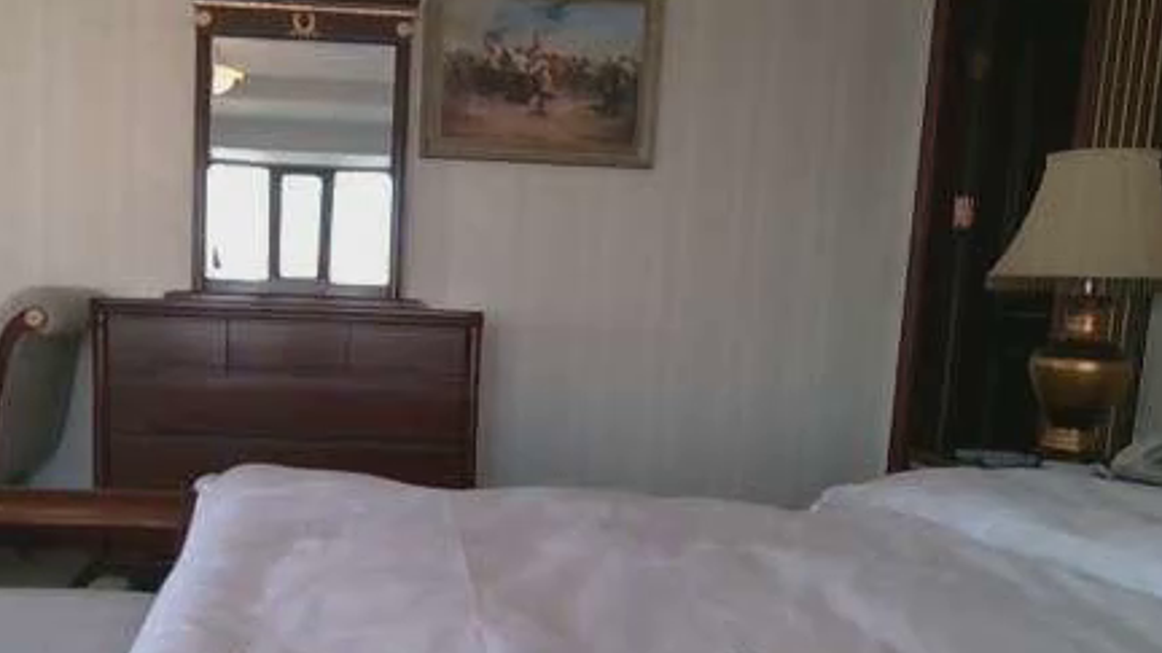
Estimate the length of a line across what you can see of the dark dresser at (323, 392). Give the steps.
Physical size: about 111.9 cm
Edge pixels: (95, 392), (477, 392)
Size in the image = 477 - 95 = 382 px
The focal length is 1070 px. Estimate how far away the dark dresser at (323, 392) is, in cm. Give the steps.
Distance from the camera = focal length * physical size / size in the image = 1070 * 111.9 / 382 = 313.4 cm
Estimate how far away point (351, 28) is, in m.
3.410
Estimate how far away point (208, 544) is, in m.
1.303
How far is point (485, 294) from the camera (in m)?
3.614
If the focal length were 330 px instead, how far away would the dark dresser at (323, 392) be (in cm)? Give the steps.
Distance from the camera = focal length * physical size / size in the image = 330 * 111.9 / 382 = 96.7 cm
